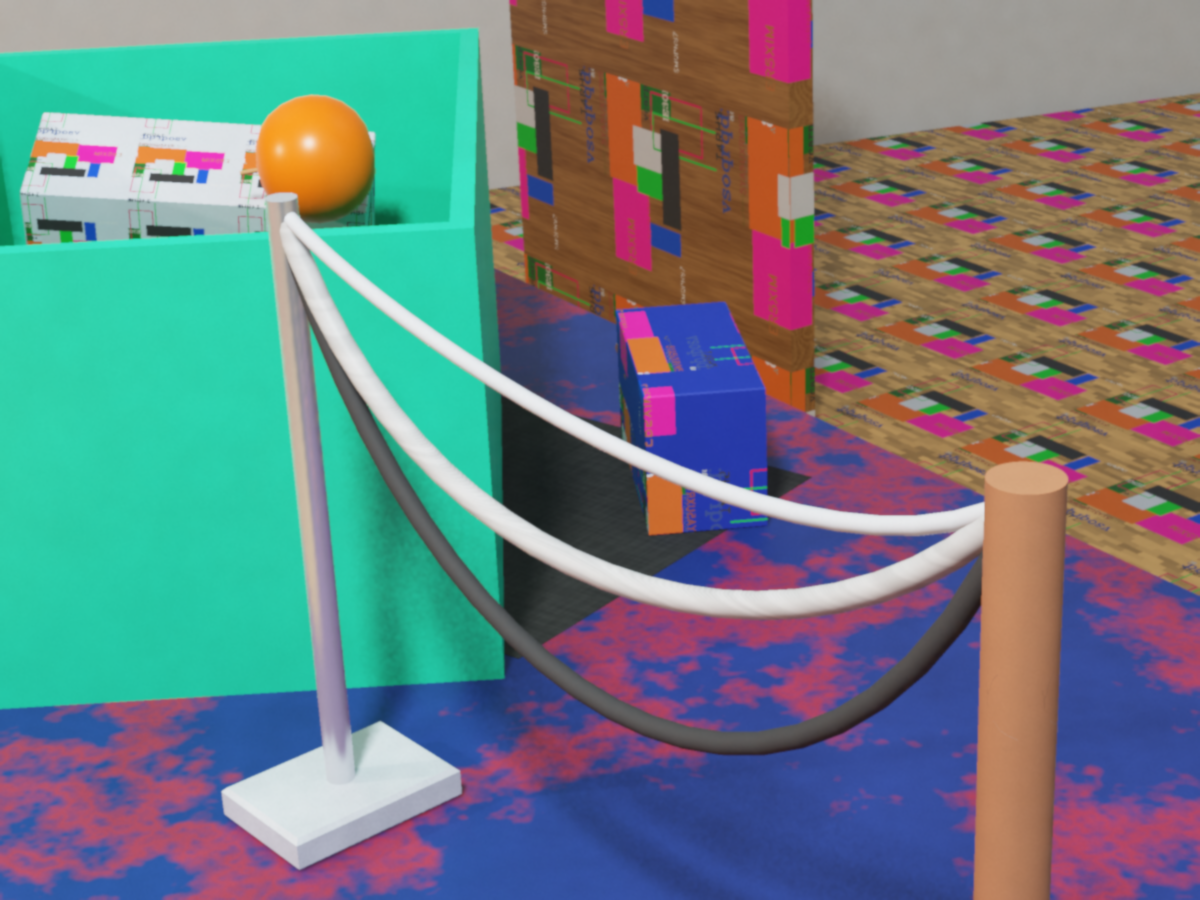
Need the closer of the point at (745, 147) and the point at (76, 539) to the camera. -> The point at (76, 539)
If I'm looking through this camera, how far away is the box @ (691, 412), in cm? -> 115 cm
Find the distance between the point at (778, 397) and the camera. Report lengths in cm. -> 321 cm
